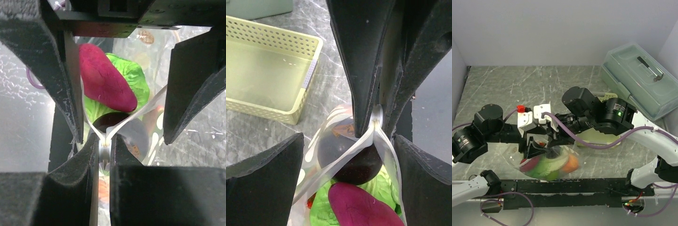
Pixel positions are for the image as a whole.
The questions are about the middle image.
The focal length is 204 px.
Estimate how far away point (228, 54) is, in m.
0.532
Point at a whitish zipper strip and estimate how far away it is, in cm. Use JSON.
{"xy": [375, 124], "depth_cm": 11.9}
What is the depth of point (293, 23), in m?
0.605
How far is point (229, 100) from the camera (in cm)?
40.3
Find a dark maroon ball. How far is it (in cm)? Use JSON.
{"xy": [359, 168], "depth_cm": 15.7}
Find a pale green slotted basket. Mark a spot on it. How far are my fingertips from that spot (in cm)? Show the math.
Where the fingertips would meet: pixel (348, 138), depth: about 14.9 cm
Pale green slotted basket: pixel (242, 70), depth: about 51.7 cm
Forward = object depth - fingertip depth = 51.7 - 14.9 = 36.8 cm
Right of the fingertips: about -28.8 cm
Down from the fingertips: about -12.9 cm
Straight-line distance = sqrt(forward^2 + right^2 + down^2) = sqrt(36.8^2 + (-28.8)^2 + (-12.9)^2) = 48.5 cm
